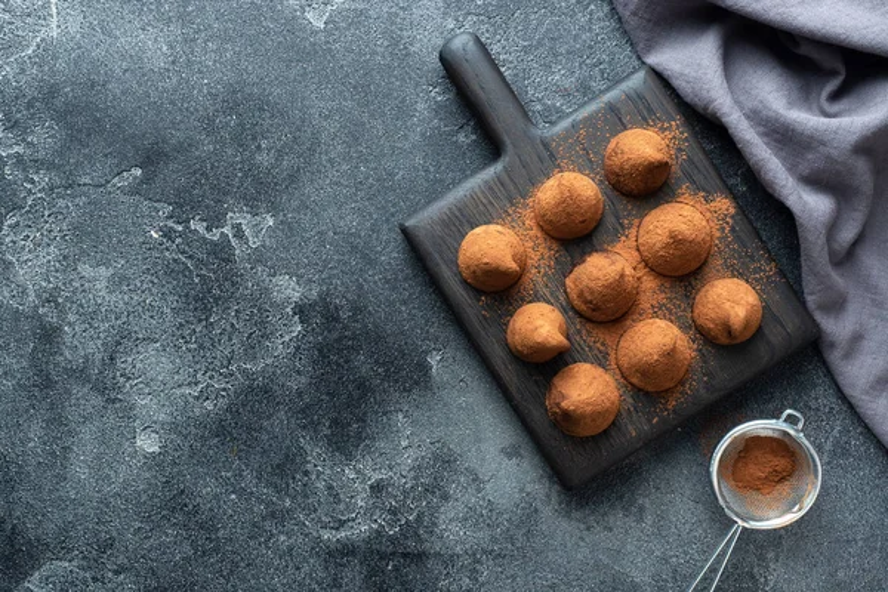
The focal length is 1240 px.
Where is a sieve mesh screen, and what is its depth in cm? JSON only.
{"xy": [774, 499], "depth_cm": 68.0}
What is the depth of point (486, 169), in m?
0.68
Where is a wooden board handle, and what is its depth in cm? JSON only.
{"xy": [487, 91], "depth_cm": 67.8}
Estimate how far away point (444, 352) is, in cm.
70.1
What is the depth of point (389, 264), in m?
0.70
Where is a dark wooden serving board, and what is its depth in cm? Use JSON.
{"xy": [619, 210], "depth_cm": 68.0}
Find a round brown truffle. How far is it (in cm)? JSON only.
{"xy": [583, 400], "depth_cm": 65.1}
